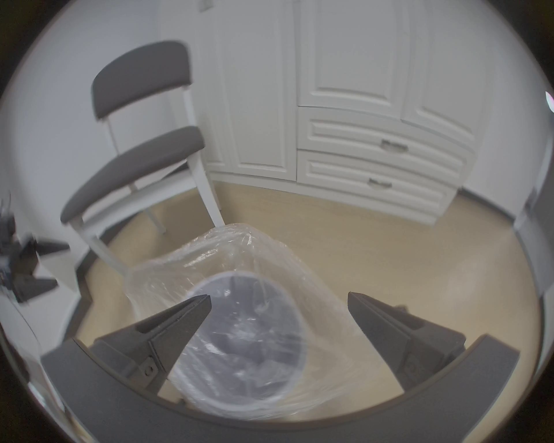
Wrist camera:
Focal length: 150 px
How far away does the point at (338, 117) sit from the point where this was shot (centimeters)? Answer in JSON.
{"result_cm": 46.8}

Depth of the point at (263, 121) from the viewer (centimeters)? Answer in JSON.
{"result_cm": 59.5}

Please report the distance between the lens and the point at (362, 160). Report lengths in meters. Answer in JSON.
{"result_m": 0.550}

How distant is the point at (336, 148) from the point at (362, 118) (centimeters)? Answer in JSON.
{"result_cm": 15.8}

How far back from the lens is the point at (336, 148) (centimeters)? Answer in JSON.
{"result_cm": 55.7}

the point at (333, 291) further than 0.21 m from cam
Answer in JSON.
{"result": true}

